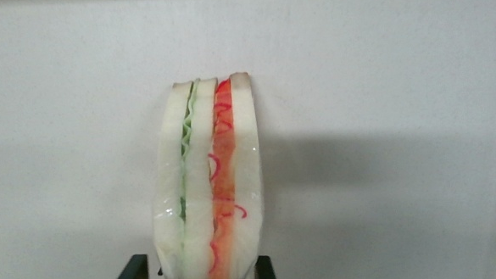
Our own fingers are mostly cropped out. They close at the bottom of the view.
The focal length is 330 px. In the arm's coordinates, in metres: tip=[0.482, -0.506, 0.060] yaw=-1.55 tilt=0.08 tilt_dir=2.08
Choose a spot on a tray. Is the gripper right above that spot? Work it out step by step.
Tray: pixel (377, 83)
Spot straight below the gripper: (202, 270)
Offset right in the image ≈ 0.098 m
Offset up in the image ≈ 0.090 m
Image right, in the arm's axes = (cos(yaw), sin(yaw)) = (cos(-1.55), sin(-1.55)) = (0.021, -1.000)
Image up, in the arm's axes = (-sin(yaw), cos(yaw)) = (1.000, 0.021)
Move = offset right × image right + offset up × image up = 0.098 × (0.021, -1.000) + 0.090 × (1.000, 0.021) = (0.092, -0.096) m
Goal = tip + move = (0.482, -0.506) + (0.092, -0.096) = (0.574, -0.602) m
Distance to move = √(0.092² + (-0.096)²) = 0.133 m
Lined up (within 0.02 m)? 0.133 ≥ 0.02, so no
